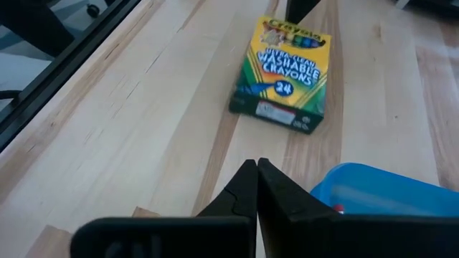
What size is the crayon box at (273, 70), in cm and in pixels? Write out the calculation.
Real span ≈ 6.9 cm
Edge pixels: (243, 62), (326, 86)
Apparent span = √((326 − 243)² + (86 − 62)²) = 86 px
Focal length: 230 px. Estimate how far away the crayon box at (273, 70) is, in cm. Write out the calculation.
Distance from the camera = focal length × real span ÷ apparent span = 230 × 6.9 ÷ 86 = 18.5 cm
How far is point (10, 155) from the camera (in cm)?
15.2
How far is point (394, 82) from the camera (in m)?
0.246
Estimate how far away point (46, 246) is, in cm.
13.1
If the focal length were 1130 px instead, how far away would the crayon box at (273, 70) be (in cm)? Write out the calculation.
Distance from the camera = focal length × real span ÷ apparent span = 1130 × 6.9 ÷ 86 = 90.7 cm
